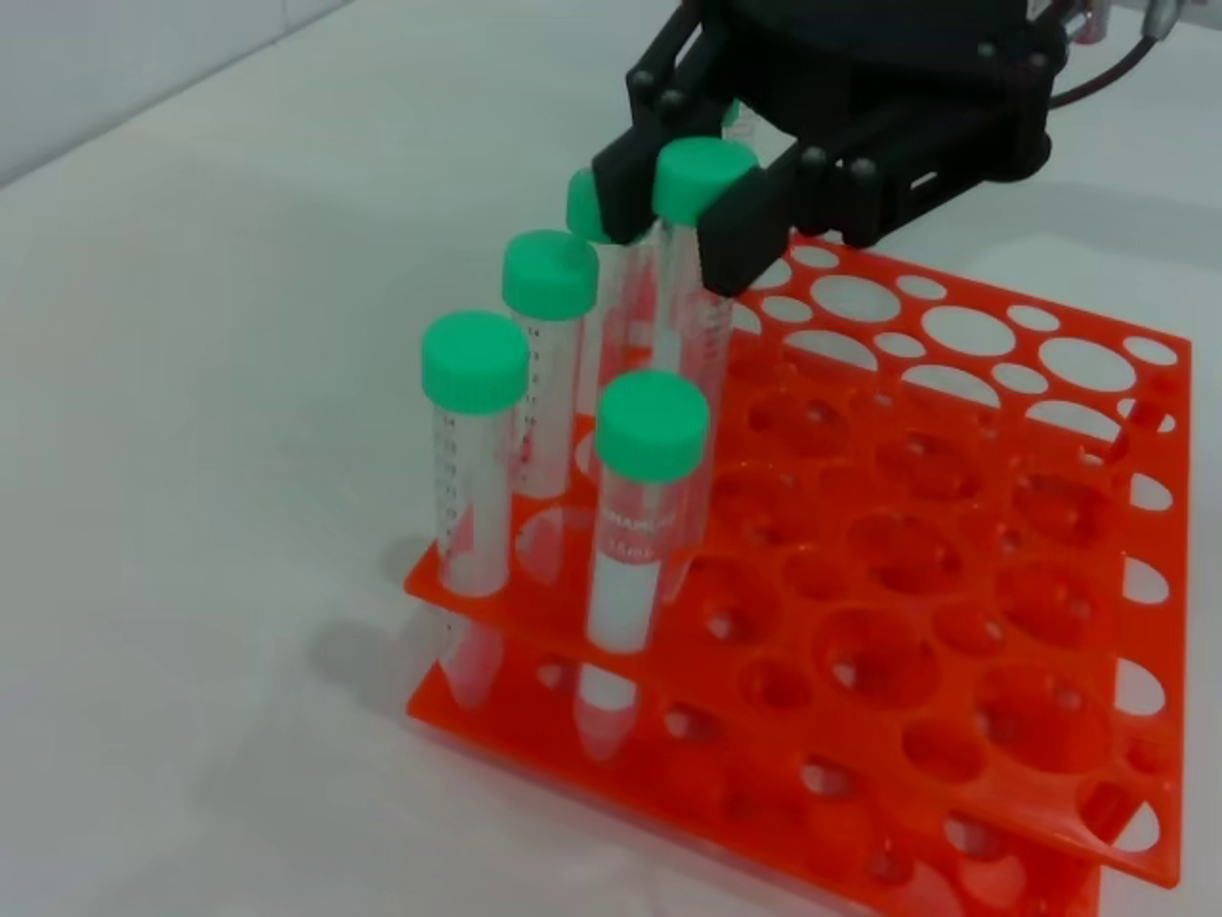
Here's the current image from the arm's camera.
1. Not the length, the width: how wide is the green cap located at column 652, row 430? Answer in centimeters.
2.0 centimetres.
